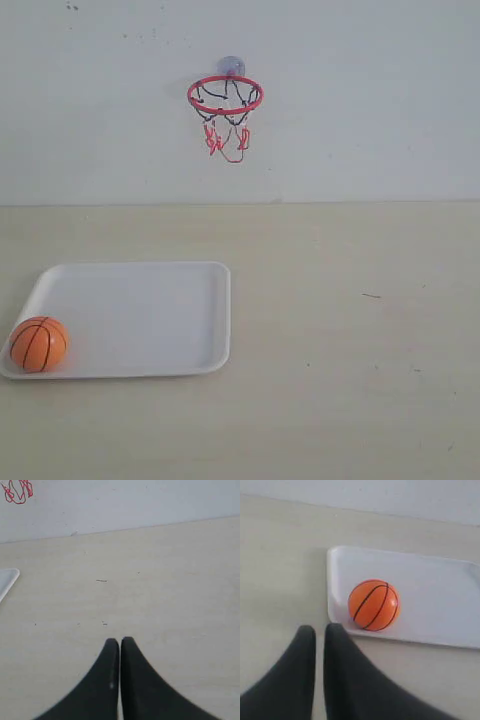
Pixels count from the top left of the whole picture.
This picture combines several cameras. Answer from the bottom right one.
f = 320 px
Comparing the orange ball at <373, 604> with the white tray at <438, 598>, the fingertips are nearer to the orange ball.
